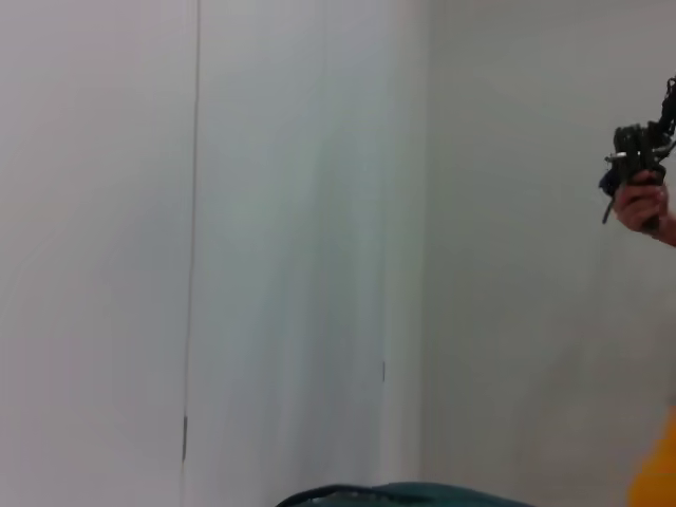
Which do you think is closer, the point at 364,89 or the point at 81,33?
the point at 81,33

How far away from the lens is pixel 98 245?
52.0 cm

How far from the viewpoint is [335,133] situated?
1021 millimetres

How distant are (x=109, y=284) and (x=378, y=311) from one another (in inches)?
30.51

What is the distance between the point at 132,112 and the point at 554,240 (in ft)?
3.879

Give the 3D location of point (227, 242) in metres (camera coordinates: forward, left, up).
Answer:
(0.710, 0.114, 0.016)

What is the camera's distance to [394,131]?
4.446ft

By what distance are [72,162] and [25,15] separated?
106 mm

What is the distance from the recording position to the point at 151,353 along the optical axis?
586 mm

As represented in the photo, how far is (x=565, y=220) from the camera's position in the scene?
1.509m

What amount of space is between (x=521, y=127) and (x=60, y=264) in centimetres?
130.2

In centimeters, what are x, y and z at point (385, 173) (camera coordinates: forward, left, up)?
(128.7, -10.8, 16.6)

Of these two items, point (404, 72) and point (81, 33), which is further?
point (404, 72)

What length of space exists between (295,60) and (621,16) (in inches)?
39.31

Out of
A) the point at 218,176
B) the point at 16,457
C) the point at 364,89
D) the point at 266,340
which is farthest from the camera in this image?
the point at 364,89

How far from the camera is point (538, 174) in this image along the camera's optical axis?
1.537 meters

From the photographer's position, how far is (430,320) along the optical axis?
1.601 meters

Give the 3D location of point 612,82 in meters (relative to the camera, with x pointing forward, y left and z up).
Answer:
(1.499, -0.649, 0.402)

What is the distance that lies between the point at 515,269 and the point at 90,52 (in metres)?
1.219

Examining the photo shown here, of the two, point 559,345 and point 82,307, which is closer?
point 82,307

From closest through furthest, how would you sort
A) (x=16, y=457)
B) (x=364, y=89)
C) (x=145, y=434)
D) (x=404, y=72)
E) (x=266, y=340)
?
1. (x=16, y=457)
2. (x=145, y=434)
3. (x=266, y=340)
4. (x=364, y=89)
5. (x=404, y=72)

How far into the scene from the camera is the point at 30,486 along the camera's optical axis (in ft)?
1.506

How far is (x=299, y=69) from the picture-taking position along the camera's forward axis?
0.893 m
